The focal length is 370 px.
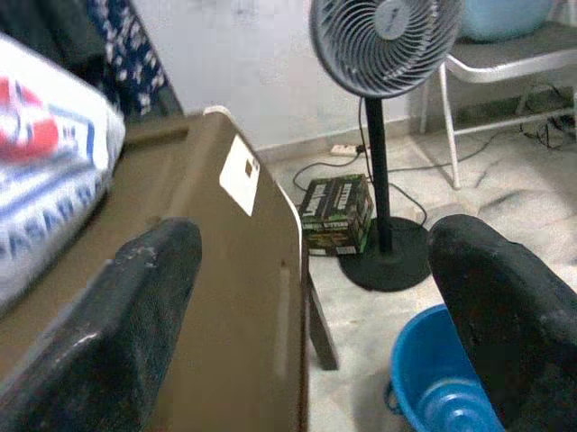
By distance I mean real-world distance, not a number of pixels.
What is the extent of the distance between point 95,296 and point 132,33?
117.0cm

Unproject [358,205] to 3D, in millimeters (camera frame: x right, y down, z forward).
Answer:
(193, -33, 1048)

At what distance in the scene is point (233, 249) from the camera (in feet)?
1.035

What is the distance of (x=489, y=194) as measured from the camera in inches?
45.84

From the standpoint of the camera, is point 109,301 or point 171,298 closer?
point 109,301

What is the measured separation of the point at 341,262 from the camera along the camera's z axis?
1.075 metres

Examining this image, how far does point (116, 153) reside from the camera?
1.271 feet

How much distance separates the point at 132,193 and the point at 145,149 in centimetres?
8.4

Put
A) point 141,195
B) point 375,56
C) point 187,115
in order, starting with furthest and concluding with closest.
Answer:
point 375,56
point 187,115
point 141,195

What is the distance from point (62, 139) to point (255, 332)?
215 mm

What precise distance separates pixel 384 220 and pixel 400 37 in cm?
48.8

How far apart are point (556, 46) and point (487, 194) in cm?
44.2

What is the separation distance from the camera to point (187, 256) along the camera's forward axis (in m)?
0.091

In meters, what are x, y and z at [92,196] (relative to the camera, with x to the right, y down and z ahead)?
(-0.169, -0.018, 0.311)

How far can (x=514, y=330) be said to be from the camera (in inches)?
2.62

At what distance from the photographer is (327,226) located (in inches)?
40.22

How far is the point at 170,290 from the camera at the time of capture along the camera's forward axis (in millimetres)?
79

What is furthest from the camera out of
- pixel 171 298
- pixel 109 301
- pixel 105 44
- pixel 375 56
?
pixel 105 44

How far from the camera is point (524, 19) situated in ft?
3.547

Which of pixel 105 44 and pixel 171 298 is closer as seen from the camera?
pixel 171 298

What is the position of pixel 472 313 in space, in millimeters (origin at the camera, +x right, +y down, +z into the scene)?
(41, 21, 81)

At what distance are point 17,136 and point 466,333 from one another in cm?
29.9

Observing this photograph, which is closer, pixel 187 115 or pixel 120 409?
pixel 120 409
